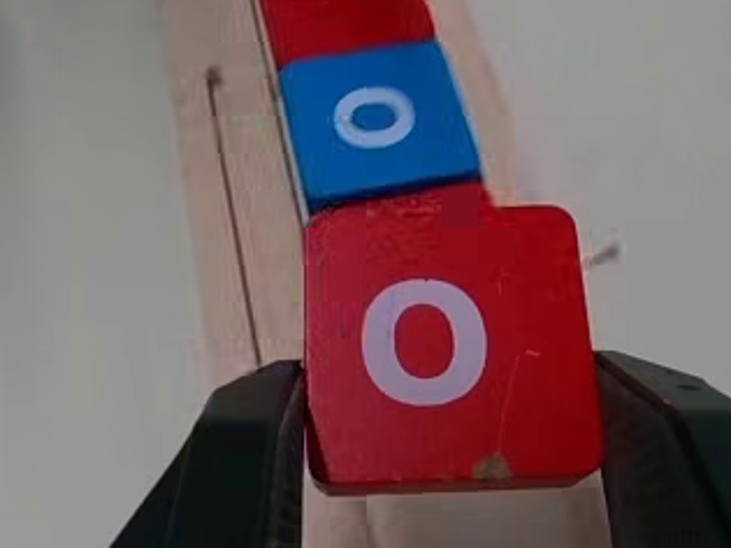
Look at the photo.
**Question:** Tell me the distance from the viewpoint to point [346, 22]. Give it in mm.
**Answer:** Roughly 164 mm.

**Question:** What's the extra depth of point [525, 103] beyond point [309, 379]? Give it in mm.
**Answer:** Roughly 81 mm.

**Question:** Depth reading at point [61, 233]? Give it in mm.
**Answer:** Roughly 169 mm.

**Question:** Between point [228, 238] and point [179, 495], which is nearer the lens?
**Answer:** Point [179, 495].

**Question:** What is the distance between the camera and point [179, 198]? Give it in mm.
**Answer:** Roughly 171 mm.

**Question:** Let me check the distance from point [61, 233] to point [228, 238]. Give it in mm.
**Answer:** Roughly 32 mm.

**Question:** Compute the norm of the vector from point [179, 495] to point [309, 379]. Give it in mm.
**Answer:** Roughly 26 mm.

